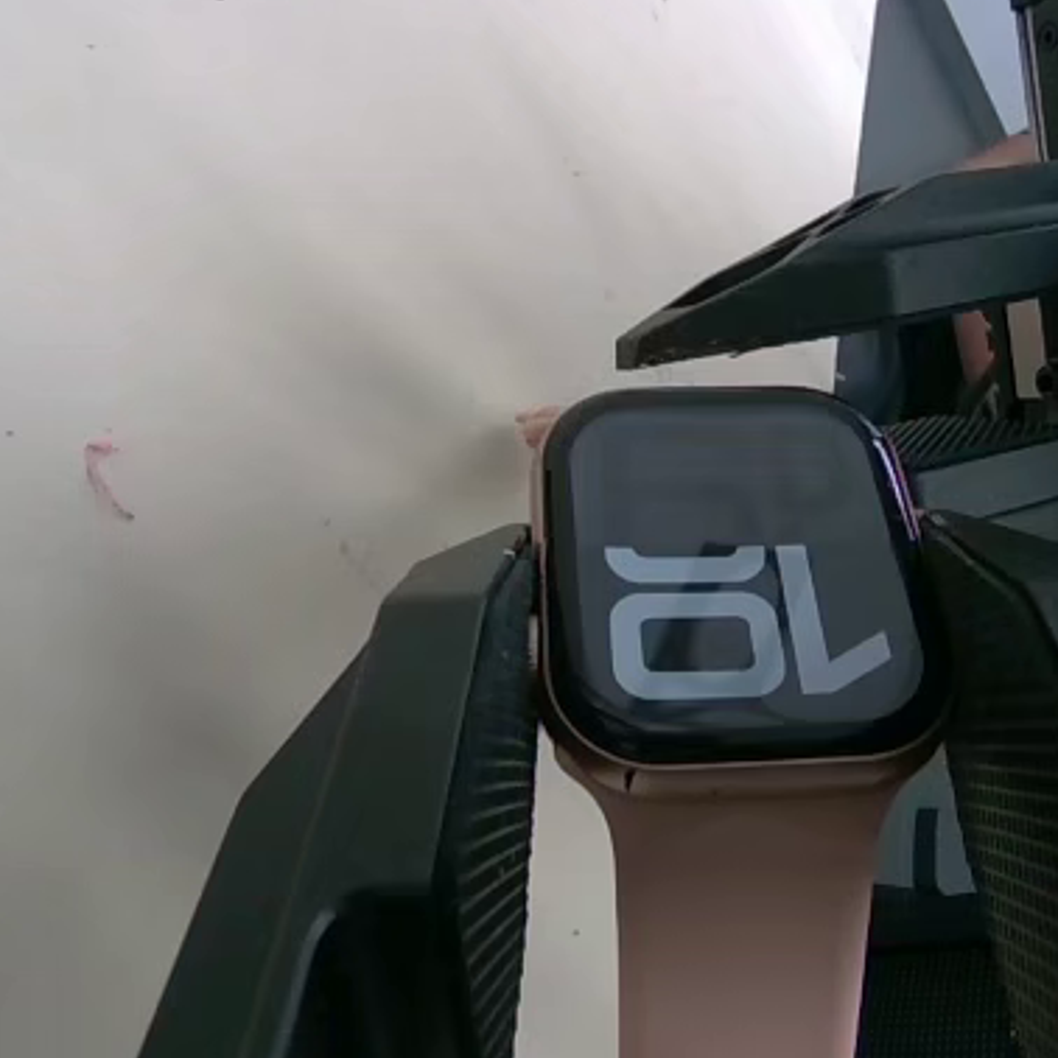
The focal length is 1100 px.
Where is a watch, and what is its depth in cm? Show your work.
Position in the image: (740, 670)
Edge pixels: (557, 758), (929, 750)
Span in the image = √((929 − 557)² + (758 − 750)²) = 372 px
Physical span ≈ 2.8 cm
Distance = focal length × physical span / span in the image = 1100 × 2.8 / 372 = 8.3 cm
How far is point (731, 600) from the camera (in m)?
0.09
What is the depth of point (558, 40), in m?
0.26
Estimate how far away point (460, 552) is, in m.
0.09
